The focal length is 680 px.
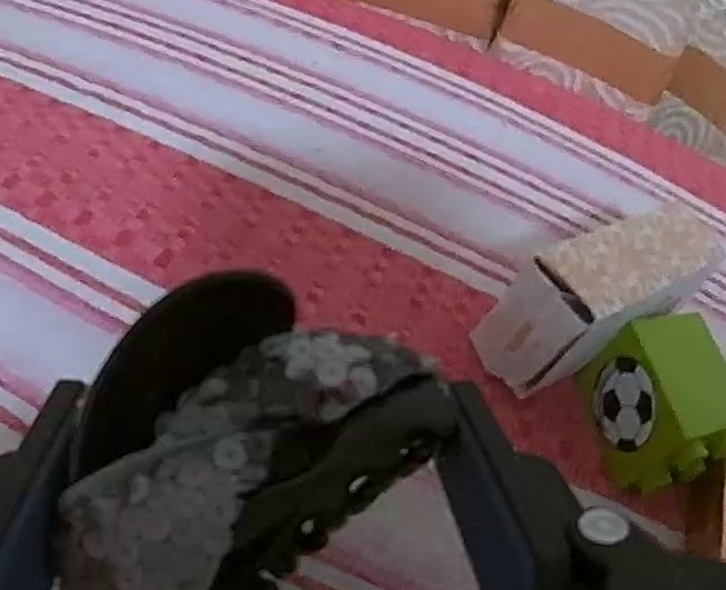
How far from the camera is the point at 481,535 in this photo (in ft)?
0.311

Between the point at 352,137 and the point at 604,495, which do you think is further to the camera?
the point at 352,137

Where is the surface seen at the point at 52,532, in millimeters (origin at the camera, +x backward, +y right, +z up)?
(-87, -43, -36)

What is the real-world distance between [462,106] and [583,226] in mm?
74

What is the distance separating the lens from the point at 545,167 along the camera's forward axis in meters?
0.270

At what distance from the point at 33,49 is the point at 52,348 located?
0.138 meters

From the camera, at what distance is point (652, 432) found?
165mm

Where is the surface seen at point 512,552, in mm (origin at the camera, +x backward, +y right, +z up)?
(-82, 20, -33)

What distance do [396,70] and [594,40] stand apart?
0.333 ft

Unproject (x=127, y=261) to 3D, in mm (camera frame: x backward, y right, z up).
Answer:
(-181, -66, 9)

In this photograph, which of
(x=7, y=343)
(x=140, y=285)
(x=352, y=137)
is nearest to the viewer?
(x=7, y=343)

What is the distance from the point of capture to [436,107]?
27.3cm

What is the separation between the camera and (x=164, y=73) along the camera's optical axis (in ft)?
0.783

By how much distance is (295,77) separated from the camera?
25.9 cm

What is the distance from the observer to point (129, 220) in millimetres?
190

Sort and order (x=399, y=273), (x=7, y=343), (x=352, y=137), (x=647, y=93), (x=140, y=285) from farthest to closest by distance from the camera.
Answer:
(x=647, y=93) > (x=352, y=137) > (x=399, y=273) > (x=140, y=285) > (x=7, y=343)

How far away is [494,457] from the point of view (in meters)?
0.097

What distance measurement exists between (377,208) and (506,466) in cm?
14.0

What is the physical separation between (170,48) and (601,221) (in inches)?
7.30

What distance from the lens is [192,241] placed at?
19.3 centimetres

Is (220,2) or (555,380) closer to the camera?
(555,380)

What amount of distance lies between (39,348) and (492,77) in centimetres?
23.5

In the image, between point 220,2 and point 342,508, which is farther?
point 220,2
